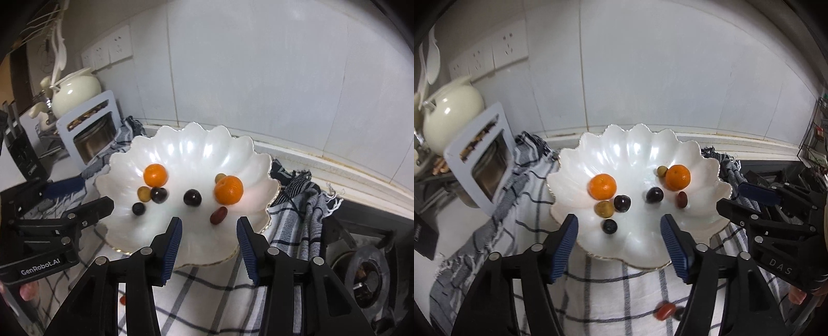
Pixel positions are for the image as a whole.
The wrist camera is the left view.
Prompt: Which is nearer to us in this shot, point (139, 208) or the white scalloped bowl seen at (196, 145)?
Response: point (139, 208)

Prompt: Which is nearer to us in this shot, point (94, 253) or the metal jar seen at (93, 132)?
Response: point (94, 253)

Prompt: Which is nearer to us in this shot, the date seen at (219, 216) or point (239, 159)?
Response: the date seen at (219, 216)

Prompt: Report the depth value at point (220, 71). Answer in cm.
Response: 24.8 cm

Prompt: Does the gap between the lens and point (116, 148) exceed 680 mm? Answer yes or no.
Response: no

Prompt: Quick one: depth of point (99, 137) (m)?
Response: 0.352 m

